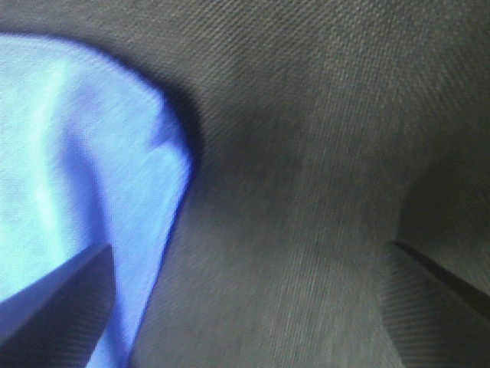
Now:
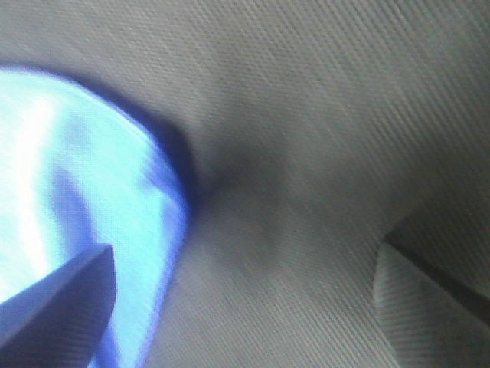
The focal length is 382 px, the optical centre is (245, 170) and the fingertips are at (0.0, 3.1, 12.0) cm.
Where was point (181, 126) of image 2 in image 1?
[188, 90]
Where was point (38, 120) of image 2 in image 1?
[49, 88]
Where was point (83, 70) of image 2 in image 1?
[94, 38]
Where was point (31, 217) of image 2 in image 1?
[42, 180]
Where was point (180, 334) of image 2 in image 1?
[179, 285]
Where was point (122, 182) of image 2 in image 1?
[131, 145]
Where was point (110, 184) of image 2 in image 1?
[118, 147]
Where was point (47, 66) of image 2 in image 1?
[57, 35]
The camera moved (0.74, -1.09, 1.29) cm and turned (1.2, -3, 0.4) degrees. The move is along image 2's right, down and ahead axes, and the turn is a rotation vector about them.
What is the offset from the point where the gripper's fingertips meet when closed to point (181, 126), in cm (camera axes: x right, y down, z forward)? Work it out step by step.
Match in image 1: (188, 90)
Lens distortion: small
With the camera's turn undone = (188, 90) rotated by (-1.2, 3, -0.4) degrees = (208, 99)
Disparity in x = 208 - 181 = 27 px
Pixels from centre = 208 - 245 = -37 px
Depth = (focal length * move right - pixels from centre * move ahead) / disparity = (382 * 0.74 - (-37) * 1.29) / 27 = (282.68 - (-47.73)) / 27 = 330.41 / 27 = 12.2 cm
Right of the camera = (x - centre x) * depth / focal length = (181 - 245) * 12.2 / 382 = -2.0 cm
Down from the camera = (y - centre y) * depth / focal length = (126 - 170) * 12.2 / 382 = -1.4 cm
Offset = (right, down, depth) - fingertips = (-2.0, -1.4, 12.2) - (0.0, 3.1, 12.0) = (-2.0, -4.5, 0.2) cm
Between the fingers? no
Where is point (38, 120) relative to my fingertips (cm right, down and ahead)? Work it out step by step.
Match in image 1: (49, 88)
Lens distortion: small
With the camera's turn undone = (49, 88) rotated by (-1.2, 3, -0.4) degrees = (74, 100)
Disparity in x = 74 - 38 = 36 px
Pixels from centre = 74 - 245 = -171 px
Depth = (focal length * move right - pixels from centre * move ahead) / disparity = (382 * 0.74 - (-171) * 1.29) / 36 = (282.68 - (-220.59)) / 36 = 503.27 / 36 = 14.0 cm
Right of the camera = (x - centre x) * depth / focal length = (38 - 245) * 14.0 / 382 = -7.6 cm
Down from the camera = (y - centre y) * depth / focal length = (120 - 170) * 14.0 / 382 = -1.8 cm
Offset = (right, down, depth) - fingertips = (-7.6, -1.8, 14.0) - (0.0, 3.1, 12.0) = (-7.6, -4.9, 2.0) cm
Between the fingers? no
